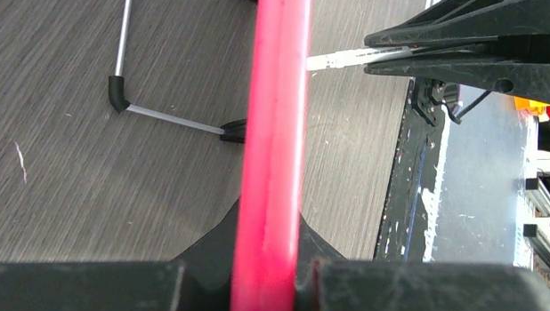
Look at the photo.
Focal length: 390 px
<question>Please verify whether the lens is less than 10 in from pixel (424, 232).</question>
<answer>nope</answer>
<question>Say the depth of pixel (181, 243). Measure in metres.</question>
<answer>I'd say 0.302 m.</answer>
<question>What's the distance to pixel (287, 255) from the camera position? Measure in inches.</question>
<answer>Depth: 2.4 in.</answer>
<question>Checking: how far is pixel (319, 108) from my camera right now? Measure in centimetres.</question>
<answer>It's 43.3 cm away.</answer>
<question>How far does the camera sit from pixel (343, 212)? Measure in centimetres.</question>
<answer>Its depth is about 44.1 cm.</answer>
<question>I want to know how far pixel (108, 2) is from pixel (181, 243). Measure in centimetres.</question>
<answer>It's about 19.1 cm.</answer>
